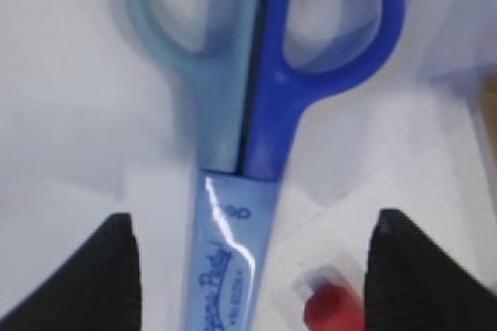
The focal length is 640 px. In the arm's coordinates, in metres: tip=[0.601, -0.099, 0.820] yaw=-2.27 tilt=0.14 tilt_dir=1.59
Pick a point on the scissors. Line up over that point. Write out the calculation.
Scissors: at (250, 94)
Going straight down, the gripper lands at: (255, 181)
Offset right in the image ≈ -0.002 m
Offset up in the image ≈ 0.018 m
Image right, in the arm's axes = (cos(yaw), sin(yaw)) = (cos(-2.27), sin(-2.27)) = (-0.644, -0.765)
Image up, in the arm's axes = (-sin(yaw), cos(yaw)) = (0.765, -0.644)
Move = offset right × image right + offset up × image up = -0.002 × (-0.644, -0.765) + 0.018 × (0.765, -0.644) = (0.015, -0.010) m
Goal = tip + move = (0.601, -0.099) + (0.015, -0.010) = (0.616, -0.109) m
Length of the move = √(0.015² + (-0.010)²) = 0.018 m
Lined up before moving (within 0.02 m)? 0.018 < 0.02, so yes
